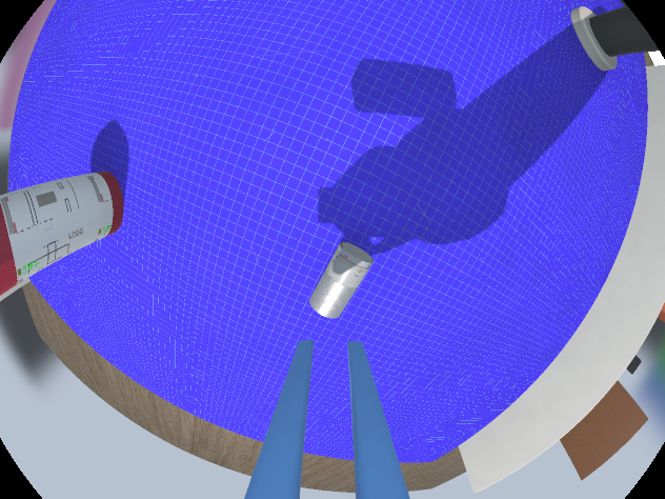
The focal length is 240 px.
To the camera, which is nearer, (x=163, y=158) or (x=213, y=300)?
(x=163, y=158)

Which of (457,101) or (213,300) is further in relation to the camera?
(213,300)

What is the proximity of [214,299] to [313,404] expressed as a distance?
170 mm

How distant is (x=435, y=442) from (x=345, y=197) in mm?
435

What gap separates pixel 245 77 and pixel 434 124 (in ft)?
0.455

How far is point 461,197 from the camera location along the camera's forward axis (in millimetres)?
159

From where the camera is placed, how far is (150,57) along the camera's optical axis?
0.116 meters

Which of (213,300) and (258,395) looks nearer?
(213,300)

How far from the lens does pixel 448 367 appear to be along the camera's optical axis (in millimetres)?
220

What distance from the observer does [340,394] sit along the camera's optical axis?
9.16 inches

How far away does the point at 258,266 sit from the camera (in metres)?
0.180

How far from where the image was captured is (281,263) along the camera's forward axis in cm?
17.9

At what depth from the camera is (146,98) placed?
0.130 meters

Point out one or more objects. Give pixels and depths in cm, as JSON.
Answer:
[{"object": "battery", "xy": [340, 280], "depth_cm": 15.5}]

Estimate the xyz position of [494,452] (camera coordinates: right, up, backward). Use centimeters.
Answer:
(36.0, -45.1, -30.2)

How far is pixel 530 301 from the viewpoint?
192mm

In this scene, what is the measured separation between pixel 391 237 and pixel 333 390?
0.179 m

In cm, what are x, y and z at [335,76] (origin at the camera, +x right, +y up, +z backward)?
(0.2, 11.8, -13.2)
